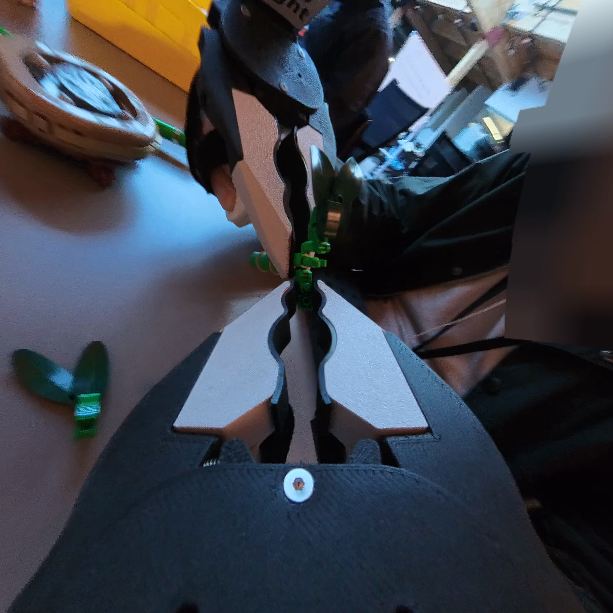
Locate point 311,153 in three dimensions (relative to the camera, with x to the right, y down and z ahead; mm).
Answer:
(3, -78, 131)

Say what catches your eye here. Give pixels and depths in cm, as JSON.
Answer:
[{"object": "green lego stem", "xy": [308, 255], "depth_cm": 14.4}]

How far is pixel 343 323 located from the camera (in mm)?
100

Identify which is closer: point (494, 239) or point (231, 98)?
point (231, 98)

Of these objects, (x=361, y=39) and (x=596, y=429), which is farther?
(x=361, y=39)

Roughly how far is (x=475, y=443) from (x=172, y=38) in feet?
1.84

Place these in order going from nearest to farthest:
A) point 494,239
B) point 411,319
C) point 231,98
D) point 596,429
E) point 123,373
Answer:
point 231,98 < point 123,373 < point 596,429 < point 494,239 < point 411,319

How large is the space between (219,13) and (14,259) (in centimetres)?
18.4

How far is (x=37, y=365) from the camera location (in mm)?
132

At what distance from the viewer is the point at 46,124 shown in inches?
6.76

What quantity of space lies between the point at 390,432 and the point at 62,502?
153 mm

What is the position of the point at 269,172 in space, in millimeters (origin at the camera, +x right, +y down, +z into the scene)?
(-20, -73, 141)

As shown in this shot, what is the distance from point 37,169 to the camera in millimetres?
195

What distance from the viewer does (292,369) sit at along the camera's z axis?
23.8 cm

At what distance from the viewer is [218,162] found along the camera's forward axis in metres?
0.15

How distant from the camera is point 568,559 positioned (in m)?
0.20

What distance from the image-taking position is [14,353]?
12.9 cm

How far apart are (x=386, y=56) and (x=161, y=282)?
114.8cm
